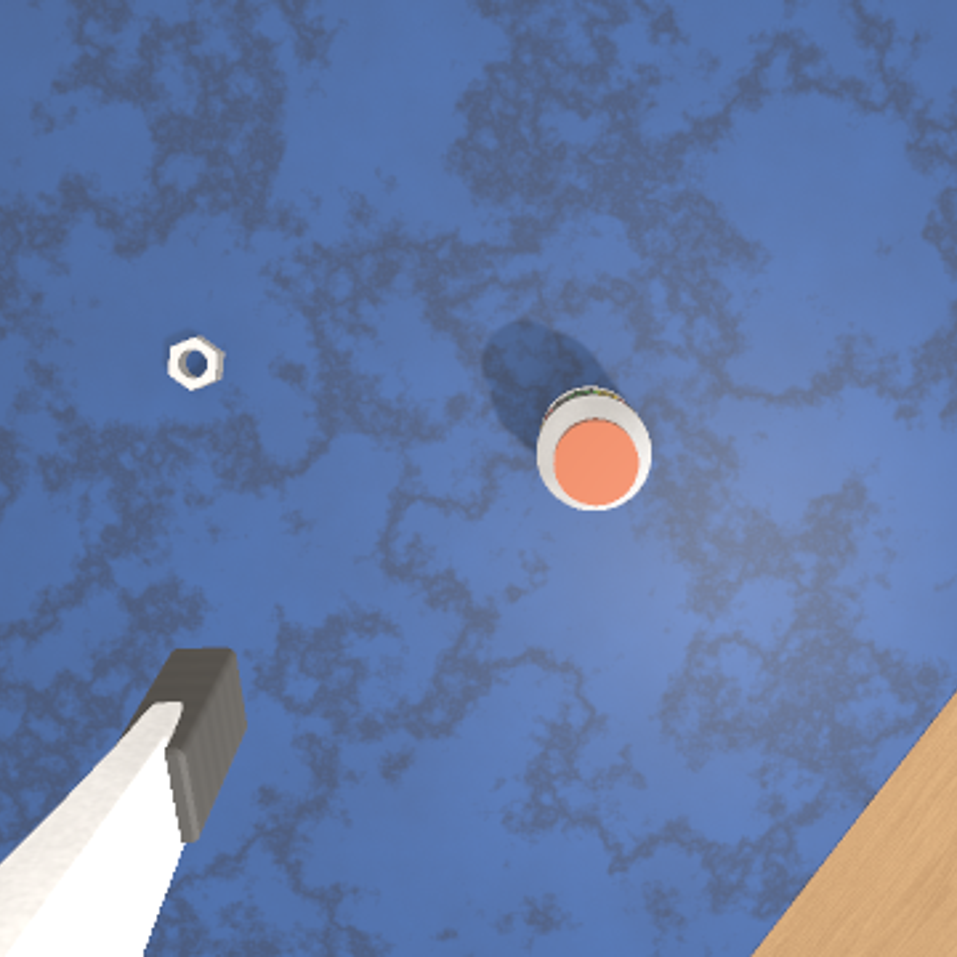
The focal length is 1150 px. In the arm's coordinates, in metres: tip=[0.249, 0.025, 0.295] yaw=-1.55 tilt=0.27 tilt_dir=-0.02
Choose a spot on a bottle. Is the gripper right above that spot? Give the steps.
Bottle: at (594, 450)
Going straight down, the gripper lands at: (598, 441)
Error right in the picture ~ -0.001 m
Error up in the picture ~ -0.004 m
Picture right, in the arm's axes = (cos(yaw), sin(yaw)) = (cos(-1.55), sin(-1.55)) = (0.021, -1.000)
Picture up, in the arm's axes = (-sin(yaw), cos(yaw)) = (1.000, 0.021)
Move = error right * picture right + error up * picture up = -0.001 * (0.021, -1.000) + (-0.004) * (1.000, 0.021) = (-0.004, 0.001) m
New position = tip + move = (0.249, 0.025) + (-0.004, 0.001) = (0.245, 0.026) m
Length of the move = sqrt((-0.004)**2 + 0.001**2) = 0.004 m
Lined up (within 0.02 m)? 0.004 < 0.02, so yes
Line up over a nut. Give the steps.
Nut: at (184, 373)
Going straight down, the gripper lands at: (598, 441)
Error right in the picture ~ -0.170 m
Error up in the picture ~ 0.022 m
Picture right, in the arm's axes = (cos(yaw), sin(yaw)) = (cos(-1.55), sin(-1.55)) = (0.021, -1.000)
Picture up, in the arm's axes = (-sin(yaw), cos(yaw)) = (1.000, 0.021)
Move = error right * picture right + error up * picture up = -0.170 * (0.021, -1.000) + 0.022 * (1.000, 0.021) = (0.018, 0.170) m
New position = tip + move = (0.249, 0.025) + (0.018, 0.170) = (0.267, 0.195) m
Length of the move = sqrt(0.018**2 + 0.170**2) = 0.171 m
Lined up before the move (within 0.02 m)? 0.171 >= 0.02, so no
